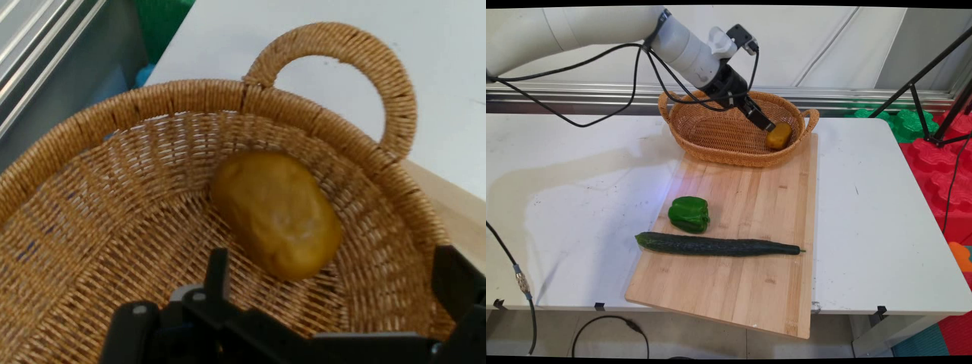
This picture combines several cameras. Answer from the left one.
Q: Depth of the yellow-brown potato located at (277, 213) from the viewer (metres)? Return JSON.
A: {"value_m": 0.269}
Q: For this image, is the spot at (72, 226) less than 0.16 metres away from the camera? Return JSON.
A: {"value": false}
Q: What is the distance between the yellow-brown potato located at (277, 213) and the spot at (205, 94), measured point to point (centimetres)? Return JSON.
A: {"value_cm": 8.9}
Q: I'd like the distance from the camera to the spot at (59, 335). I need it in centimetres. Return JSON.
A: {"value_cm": 28.3}
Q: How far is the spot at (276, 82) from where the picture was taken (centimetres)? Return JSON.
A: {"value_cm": 41.3}
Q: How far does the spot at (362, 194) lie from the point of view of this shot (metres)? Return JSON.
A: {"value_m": 0.295}
